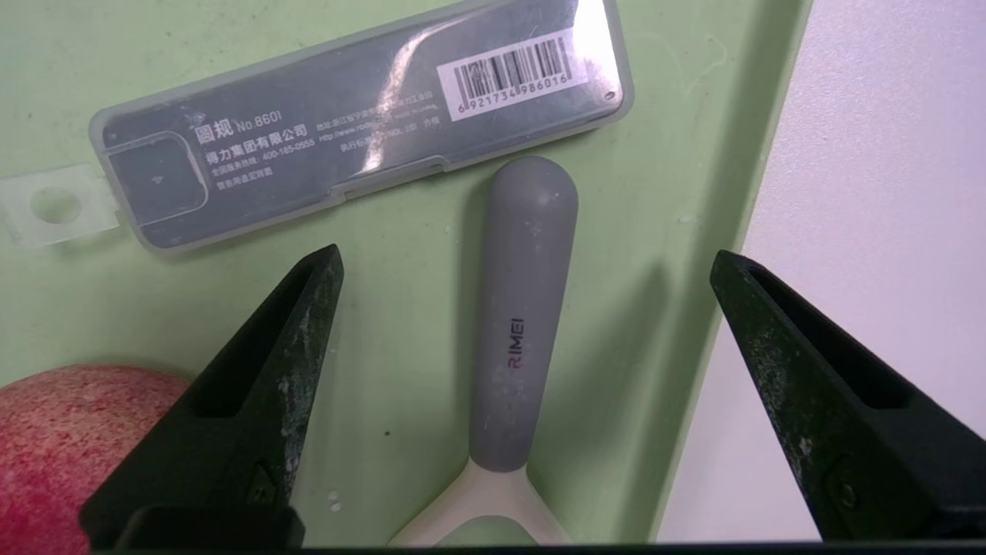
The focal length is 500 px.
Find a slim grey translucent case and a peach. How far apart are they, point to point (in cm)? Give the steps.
Slim grey translucent case: pixel (363, 124), depth ~ 11.7 cm
Peach: pixel (70, 447), depth ~ 9.4 cm
Difference across the image ~ 8.5 cm
Depth difference = 11.7 - 9.4 = 2.3 cm
Distance = sqrt(difference across the image**2 + depth difference**2) = sqrt(8.5**2 + 2.3**2) = 8.8 cm
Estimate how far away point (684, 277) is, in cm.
14.6
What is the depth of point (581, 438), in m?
0.155
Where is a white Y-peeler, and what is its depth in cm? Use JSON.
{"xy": [521, 324], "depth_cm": 12.4}
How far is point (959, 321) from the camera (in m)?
0.156
